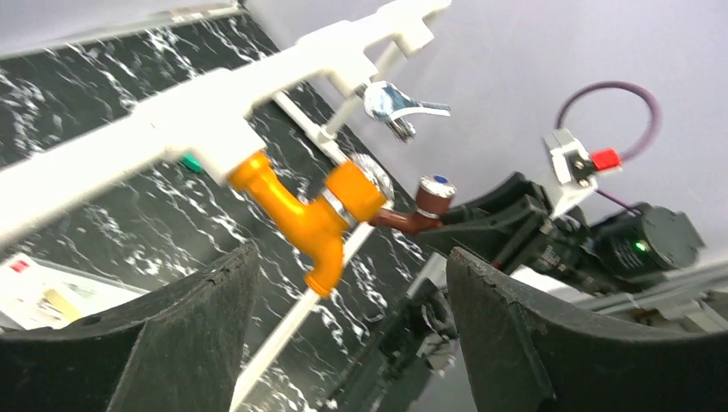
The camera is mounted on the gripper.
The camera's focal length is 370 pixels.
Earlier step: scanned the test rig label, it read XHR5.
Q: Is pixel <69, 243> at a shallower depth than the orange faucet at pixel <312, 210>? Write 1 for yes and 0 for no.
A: 0
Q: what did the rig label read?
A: XHR5
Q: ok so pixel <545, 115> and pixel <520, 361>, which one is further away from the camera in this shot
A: pixel <545, 115>
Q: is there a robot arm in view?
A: Yes, there's a black robot arm on the right side.
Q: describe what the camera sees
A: Two dark gripper fingers in the foreground face a white pipe frame with colored valve or faucet fittings, above a black marble-patterned surface, with a black robot arm on the right.
